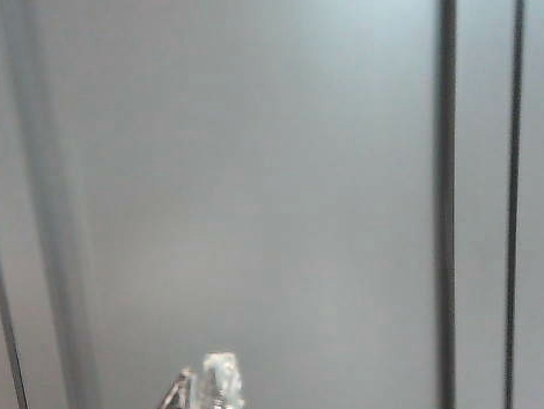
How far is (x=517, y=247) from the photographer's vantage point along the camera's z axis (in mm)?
286

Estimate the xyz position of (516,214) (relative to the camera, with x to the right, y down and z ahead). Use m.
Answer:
(0.127, 0.005, 0.281)

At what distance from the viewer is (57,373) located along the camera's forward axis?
0.30 metres

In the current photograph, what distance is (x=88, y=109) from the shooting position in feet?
0.87

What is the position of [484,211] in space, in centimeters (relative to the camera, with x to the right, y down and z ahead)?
(11.1, 0.3, 28.1)

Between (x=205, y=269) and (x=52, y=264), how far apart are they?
0.08 meters

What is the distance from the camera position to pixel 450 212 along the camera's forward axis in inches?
11.21

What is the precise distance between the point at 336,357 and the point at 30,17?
0.795 ft

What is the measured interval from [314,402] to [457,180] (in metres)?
0.15

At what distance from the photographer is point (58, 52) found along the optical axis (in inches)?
10.14

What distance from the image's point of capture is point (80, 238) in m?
0.28

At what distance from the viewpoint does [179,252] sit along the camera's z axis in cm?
28.7

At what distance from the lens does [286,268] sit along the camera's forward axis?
11.50 inches

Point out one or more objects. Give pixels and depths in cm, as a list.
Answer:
- grey wall panel (244, 130): 27.2 cm

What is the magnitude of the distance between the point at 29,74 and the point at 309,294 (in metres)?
0.19
